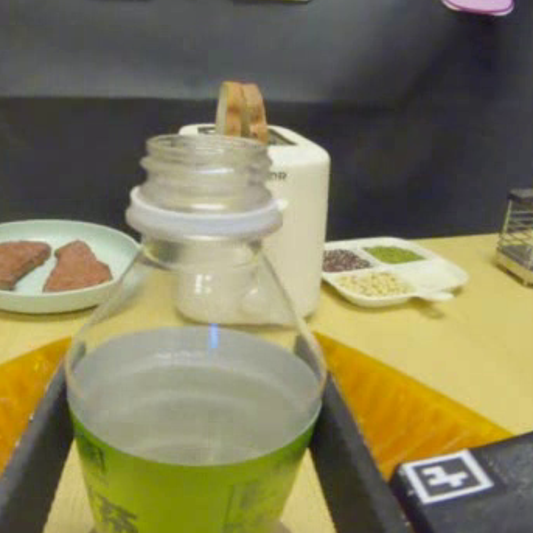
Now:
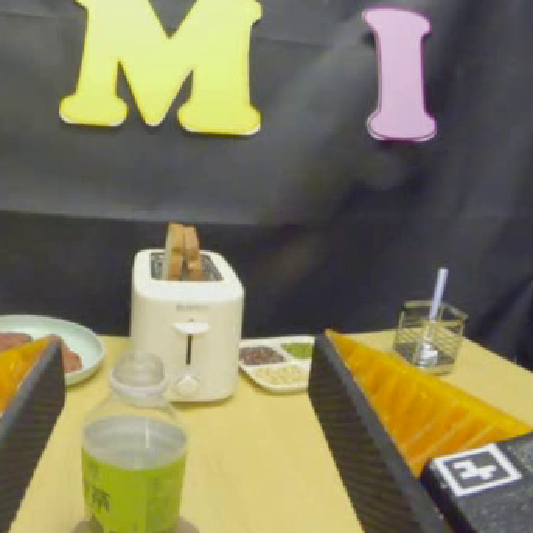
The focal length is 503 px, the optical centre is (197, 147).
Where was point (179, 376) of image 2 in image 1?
[244, 288]
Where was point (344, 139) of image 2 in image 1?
[414, 6]
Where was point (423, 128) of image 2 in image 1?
[500, 1]
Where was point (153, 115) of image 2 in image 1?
out of view
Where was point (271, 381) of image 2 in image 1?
[360, 291]
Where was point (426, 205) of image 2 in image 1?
[505, 94]
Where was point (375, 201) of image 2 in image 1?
[450, 83]
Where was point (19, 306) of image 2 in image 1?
[39, 210]
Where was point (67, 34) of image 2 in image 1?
out of view
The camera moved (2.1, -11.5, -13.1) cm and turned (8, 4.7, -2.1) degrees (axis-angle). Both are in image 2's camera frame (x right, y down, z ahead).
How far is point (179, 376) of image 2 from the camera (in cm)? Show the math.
In image 1: (244, 288)
Lens distortion: too large to triangulate
Depth by eye ≈ 49.2 cm
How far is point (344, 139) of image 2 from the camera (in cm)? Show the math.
In image 1: (414, 6)
Lens distortion: too large to triangulate
Depth by eye ≈ 89.2 cm
